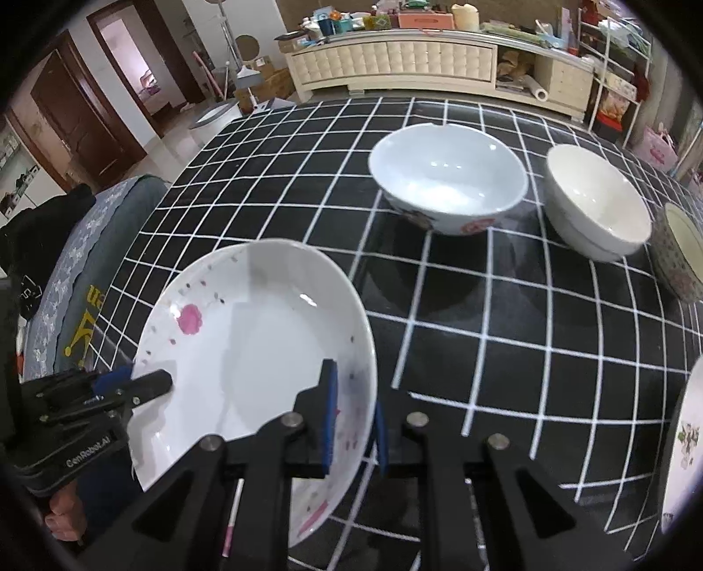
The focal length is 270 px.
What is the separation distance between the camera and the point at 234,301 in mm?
176

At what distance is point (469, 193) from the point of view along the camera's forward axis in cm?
19.7

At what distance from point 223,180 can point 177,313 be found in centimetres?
22.2

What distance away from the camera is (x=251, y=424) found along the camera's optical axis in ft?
0.470

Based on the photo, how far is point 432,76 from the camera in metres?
1.016

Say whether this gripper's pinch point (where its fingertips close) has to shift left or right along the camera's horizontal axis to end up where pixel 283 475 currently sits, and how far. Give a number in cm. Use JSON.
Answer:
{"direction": "left", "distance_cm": 1.8}

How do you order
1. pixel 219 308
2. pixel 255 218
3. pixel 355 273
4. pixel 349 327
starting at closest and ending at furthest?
pixel 349 327, pixel 219 308, pixel 355 273, pixel 255 218

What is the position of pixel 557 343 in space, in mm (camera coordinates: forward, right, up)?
(145, 143, -32)

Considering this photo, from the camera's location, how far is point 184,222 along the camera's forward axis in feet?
0.939

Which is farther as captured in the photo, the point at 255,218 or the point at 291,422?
the point at 255,218

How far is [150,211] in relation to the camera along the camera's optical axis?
0.503m

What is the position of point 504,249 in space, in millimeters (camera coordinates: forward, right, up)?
(185, 120, 39)

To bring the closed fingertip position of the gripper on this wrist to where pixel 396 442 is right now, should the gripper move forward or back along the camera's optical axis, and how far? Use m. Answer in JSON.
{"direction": "back", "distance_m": 0.058}

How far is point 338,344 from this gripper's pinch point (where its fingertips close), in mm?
19

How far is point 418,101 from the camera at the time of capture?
312 mm

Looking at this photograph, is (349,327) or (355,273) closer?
(349,327)

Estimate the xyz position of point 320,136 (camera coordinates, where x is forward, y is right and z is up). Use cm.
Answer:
(30.5, -4.2, 21.3)

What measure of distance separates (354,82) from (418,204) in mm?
1551

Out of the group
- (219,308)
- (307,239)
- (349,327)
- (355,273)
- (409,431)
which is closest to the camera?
(409,431)

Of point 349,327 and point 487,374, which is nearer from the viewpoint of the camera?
point 349,327

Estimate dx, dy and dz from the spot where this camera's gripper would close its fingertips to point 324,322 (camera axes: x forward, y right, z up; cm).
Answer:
(2.0, -1.7, 2.3)

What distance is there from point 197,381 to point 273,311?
0.254 feet

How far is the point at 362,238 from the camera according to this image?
0.703 feet

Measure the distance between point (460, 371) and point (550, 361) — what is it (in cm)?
6.8

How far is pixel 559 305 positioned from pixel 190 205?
422 mm

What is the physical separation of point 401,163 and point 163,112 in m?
4.657

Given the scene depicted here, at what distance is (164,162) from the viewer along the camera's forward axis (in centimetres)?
153.8
